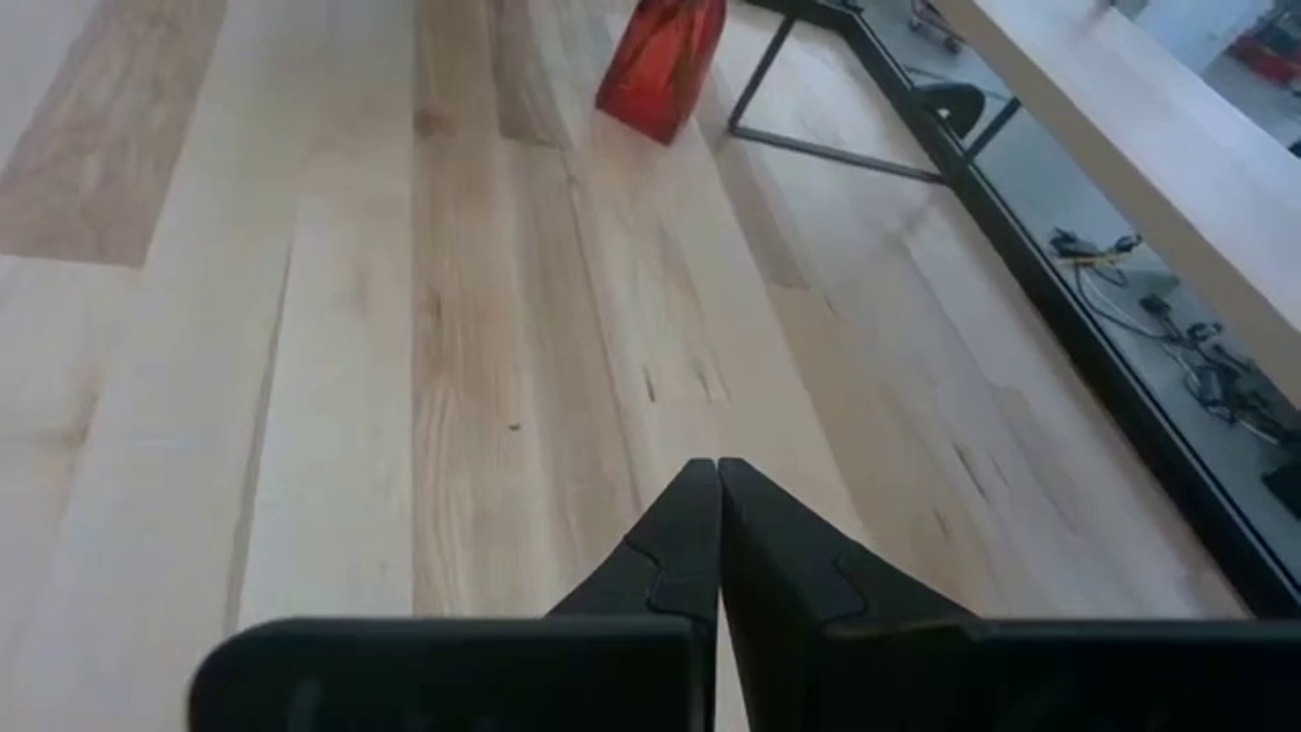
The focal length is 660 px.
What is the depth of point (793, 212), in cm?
40.4
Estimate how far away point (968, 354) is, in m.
0.379
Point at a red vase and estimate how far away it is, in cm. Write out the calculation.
Position in the image: (653, 82)
Edge pixels: (623, 40), (704, 77)
Apparent span = √((704 - 623)² + (77 - 40)²) = 89 px
Actual span ≈ 5.1 cm
Distance from the camera = focal length · actual span / apparent span = 660 · 5.1 / 89 = 37.8 cm
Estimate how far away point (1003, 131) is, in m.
0.493
